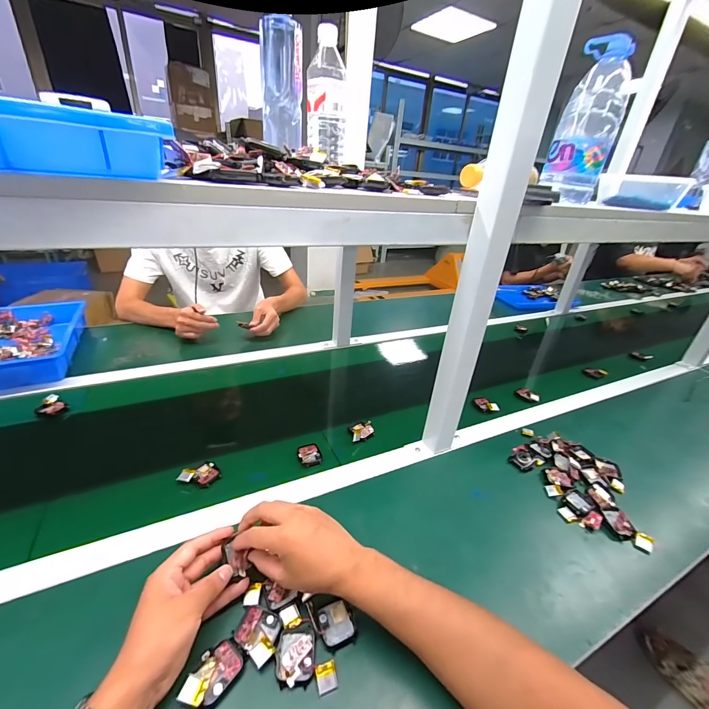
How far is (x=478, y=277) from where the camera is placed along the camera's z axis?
45.4 centimetres

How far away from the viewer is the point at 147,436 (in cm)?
110.9

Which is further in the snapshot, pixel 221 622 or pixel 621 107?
pixel 621 107

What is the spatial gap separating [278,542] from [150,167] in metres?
0.37

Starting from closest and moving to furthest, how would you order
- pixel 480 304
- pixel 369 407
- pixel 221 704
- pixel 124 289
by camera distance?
pixel 221 704 < pixel 480 304 < pixel 124 289 < pixel 369 407

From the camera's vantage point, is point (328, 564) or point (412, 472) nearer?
point (328, 564)

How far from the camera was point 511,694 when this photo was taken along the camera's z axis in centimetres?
27.7

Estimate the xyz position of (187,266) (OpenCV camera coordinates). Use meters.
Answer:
(-0.519, -0.275, 1.043)

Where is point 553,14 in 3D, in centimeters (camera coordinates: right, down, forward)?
(19.3, -33.0, 32.5)

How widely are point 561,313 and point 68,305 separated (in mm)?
1538

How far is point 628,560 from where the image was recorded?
1.483 feet

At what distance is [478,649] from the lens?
0.974ft

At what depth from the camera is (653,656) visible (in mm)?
869

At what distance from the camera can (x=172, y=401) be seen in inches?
45.05

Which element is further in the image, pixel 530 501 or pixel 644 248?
pixel 644 248

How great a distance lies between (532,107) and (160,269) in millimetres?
1019

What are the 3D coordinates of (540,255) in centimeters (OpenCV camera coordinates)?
(86.0, -45.8, 155.4)

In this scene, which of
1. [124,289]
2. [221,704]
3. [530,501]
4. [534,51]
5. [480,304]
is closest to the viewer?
[221,704]

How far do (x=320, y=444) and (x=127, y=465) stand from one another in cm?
85.3

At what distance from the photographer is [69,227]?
28.6cm

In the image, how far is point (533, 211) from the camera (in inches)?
18.81

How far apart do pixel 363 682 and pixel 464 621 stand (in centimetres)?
11.9

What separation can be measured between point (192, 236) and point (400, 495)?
449 millimetres
